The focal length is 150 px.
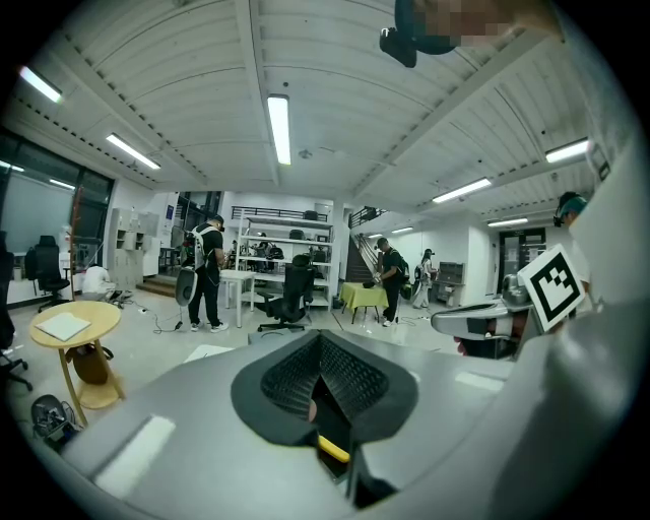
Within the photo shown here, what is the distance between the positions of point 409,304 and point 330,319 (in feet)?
8.451

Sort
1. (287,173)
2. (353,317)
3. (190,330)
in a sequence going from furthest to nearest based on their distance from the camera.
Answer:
(287,173) > (353,317) > (190,330)

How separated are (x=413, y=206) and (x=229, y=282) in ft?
16.630

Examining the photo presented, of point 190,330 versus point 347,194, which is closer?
point 190,330

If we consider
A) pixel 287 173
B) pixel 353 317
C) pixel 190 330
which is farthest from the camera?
pixel 287 173

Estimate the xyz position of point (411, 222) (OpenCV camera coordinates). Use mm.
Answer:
(3345, -1287, 5090)

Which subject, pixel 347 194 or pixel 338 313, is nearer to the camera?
pixel 338 313

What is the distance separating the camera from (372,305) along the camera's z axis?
2518 mm

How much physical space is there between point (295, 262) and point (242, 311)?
1712 millimetres

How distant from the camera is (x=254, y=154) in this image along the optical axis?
232.9cm

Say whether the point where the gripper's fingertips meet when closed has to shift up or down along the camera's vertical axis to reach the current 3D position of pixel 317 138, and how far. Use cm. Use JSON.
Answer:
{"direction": "up", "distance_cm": 182.6}

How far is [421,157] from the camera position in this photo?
197.2cm

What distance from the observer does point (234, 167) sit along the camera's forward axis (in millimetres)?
2695

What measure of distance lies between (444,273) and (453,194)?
2.768 m

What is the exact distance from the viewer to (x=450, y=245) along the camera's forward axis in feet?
12.605

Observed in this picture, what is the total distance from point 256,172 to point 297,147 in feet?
4.206

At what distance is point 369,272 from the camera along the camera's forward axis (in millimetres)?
5840

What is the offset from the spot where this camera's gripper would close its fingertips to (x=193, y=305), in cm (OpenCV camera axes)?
(-170.5, 58.0, 153.8)

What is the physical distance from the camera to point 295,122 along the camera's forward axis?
5.307 feet

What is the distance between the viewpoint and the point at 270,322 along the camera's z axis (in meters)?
2.328

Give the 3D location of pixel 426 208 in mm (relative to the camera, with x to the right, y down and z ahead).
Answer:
(2900, -1358, 3643)

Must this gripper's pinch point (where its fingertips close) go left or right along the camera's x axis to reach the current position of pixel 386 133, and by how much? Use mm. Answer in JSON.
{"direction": "right", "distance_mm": 887}

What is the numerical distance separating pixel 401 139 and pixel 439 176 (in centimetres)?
129.2

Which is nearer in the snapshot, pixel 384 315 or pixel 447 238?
pixel 384 315

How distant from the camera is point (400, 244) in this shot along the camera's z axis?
19.137ft

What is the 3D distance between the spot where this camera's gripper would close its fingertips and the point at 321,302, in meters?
3.233

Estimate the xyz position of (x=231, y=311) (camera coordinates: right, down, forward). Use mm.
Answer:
(-1641, 980, 2485)
